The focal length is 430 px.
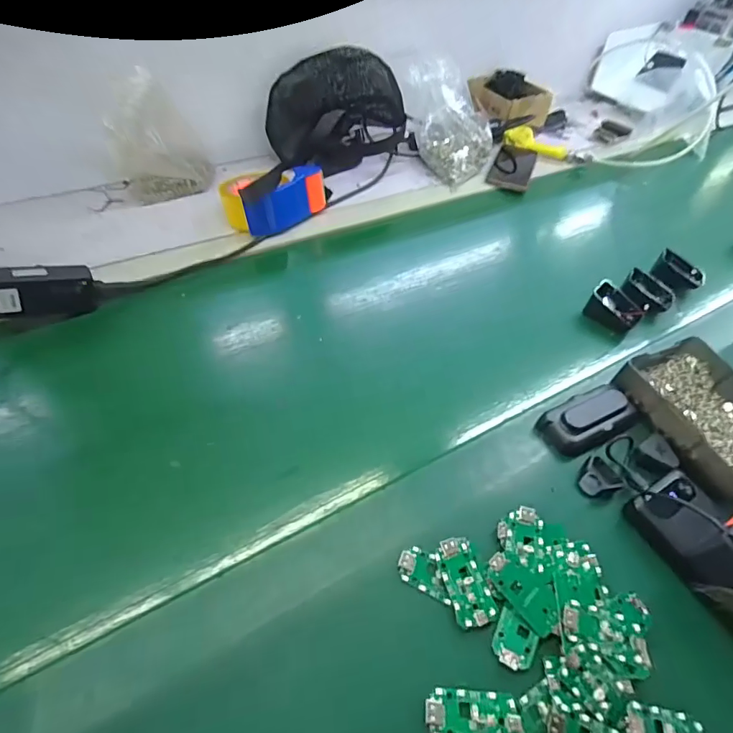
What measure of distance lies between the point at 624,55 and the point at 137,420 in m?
1.443

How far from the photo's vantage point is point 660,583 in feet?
1.237

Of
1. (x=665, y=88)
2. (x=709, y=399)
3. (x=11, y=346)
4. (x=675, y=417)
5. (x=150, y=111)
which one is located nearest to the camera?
(x=675, y=417)

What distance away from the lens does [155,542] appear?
27.82 inches

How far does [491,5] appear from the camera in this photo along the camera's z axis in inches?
50.40

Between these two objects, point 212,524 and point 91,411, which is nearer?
point 91,411

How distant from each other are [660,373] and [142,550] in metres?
0.763

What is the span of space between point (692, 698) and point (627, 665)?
5.7 centimetres

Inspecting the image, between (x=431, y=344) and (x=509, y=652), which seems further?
(x=431, y=344)

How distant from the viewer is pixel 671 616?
1.180 feet

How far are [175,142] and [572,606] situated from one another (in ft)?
2.599

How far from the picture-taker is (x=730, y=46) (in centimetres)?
102.5

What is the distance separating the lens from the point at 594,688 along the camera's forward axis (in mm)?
313

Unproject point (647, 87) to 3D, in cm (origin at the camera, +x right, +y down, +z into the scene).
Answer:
(71.7, -71.4, 111.1)

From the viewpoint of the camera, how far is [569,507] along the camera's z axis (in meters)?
0.412

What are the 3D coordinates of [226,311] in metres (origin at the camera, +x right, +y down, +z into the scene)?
(-0.307, -0.121, 0.955)

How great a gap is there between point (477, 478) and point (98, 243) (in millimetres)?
560

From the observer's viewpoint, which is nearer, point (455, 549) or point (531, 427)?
point (455, 549)

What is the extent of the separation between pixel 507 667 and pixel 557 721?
0.136 ft

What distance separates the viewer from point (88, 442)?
646 millimetres

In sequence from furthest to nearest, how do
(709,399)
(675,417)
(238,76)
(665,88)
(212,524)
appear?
(665,88) → (238,76) → (212,524) → (709,399) → (675,417)

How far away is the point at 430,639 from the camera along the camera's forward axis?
337 mm

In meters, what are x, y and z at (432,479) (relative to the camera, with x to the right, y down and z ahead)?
(0.065, 0.111, 0.426)
